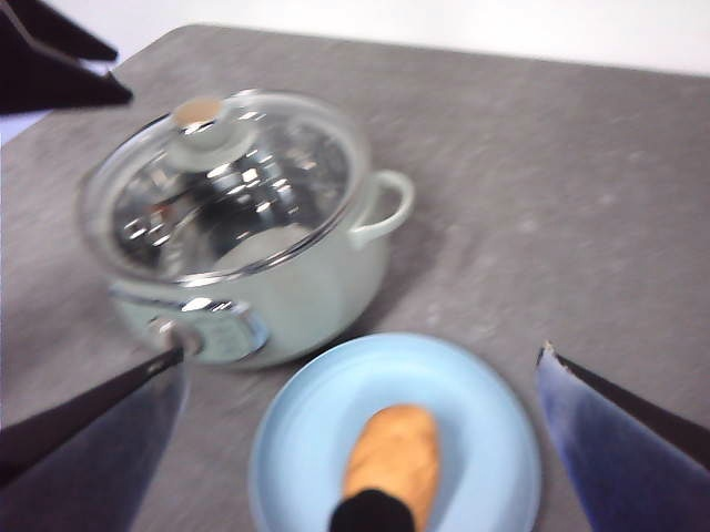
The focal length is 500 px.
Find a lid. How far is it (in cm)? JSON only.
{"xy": [227, 185], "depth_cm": 50.0}
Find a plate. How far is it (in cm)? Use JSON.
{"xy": [312, 426], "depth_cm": 39.6}
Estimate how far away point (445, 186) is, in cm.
56.8
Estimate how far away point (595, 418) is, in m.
0.105
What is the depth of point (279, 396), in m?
0.394
